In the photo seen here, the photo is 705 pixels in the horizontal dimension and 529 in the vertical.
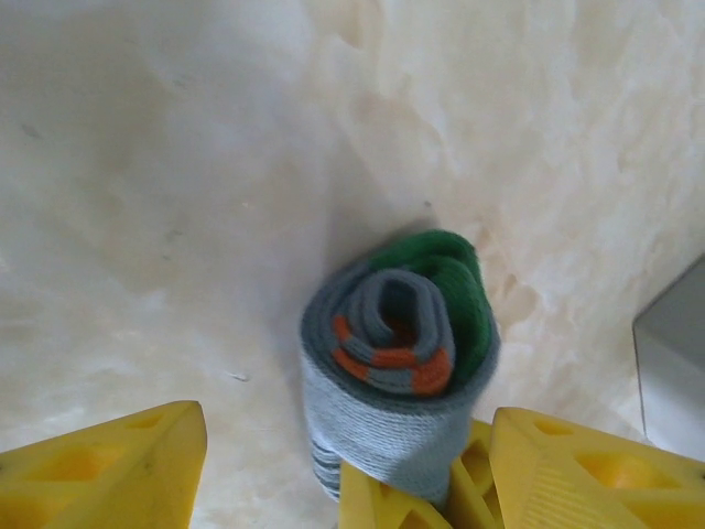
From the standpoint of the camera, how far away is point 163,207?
104 mm

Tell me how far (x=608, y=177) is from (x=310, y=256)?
141 mm

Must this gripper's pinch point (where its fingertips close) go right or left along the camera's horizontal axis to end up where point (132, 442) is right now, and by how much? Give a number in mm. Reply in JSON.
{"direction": "left", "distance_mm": 36}

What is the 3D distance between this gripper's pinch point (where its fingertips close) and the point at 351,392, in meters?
0.014

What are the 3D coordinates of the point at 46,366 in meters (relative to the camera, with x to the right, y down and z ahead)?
(-0.077, 0.025, 0.110)

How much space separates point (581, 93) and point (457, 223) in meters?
0.063

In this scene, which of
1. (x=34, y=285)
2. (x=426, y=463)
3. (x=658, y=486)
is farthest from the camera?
(x=426, y=463)

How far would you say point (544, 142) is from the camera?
0.155 meters

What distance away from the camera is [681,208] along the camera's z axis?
23.4 centimetres

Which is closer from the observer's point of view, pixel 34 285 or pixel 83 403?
pixel 34 285

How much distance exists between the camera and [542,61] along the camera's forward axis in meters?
0.136

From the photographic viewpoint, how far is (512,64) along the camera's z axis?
0.131 metres

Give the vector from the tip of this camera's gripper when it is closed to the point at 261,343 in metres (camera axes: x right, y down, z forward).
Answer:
(-0.028, -0.010, 0.047)

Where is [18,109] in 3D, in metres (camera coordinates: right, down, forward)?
(-0.062, -0.030, 0.081)

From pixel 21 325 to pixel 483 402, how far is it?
217 millimetres

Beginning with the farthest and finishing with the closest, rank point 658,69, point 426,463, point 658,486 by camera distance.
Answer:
point 658,69, point 426,463, point 658,486

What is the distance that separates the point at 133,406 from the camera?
0.129 meters

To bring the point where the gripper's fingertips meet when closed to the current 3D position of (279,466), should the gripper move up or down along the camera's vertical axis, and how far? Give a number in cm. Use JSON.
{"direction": "down", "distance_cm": 4.9}

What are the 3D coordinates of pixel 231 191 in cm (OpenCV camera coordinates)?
(-2.9, -1.9, 11.0)

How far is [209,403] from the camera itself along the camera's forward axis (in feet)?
0.472

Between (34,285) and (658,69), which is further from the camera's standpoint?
(658,69)

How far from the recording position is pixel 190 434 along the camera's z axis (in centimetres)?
8.5

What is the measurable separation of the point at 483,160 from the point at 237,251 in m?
0.086

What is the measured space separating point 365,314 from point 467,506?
0.234 ft

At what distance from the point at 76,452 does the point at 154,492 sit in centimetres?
1.4

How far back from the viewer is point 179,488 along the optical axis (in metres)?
0.080

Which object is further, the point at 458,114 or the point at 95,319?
the point at 458,114
